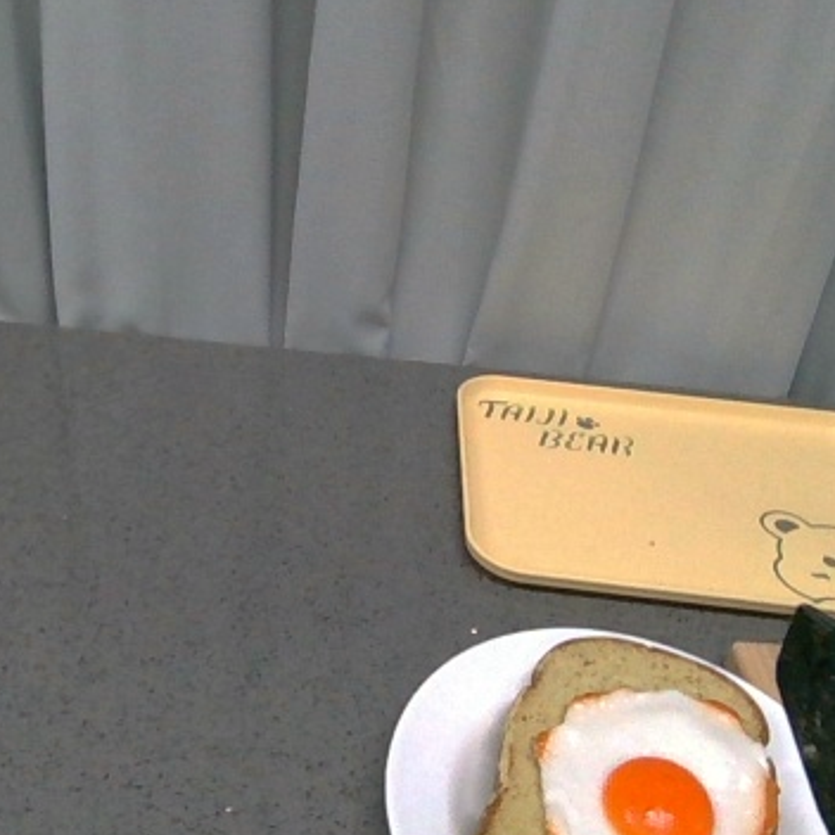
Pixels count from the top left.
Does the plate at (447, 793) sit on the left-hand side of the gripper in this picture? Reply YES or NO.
NO
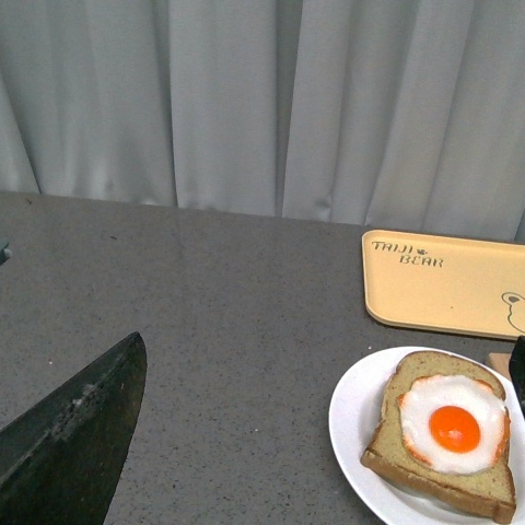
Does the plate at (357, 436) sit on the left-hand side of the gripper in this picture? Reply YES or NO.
NO
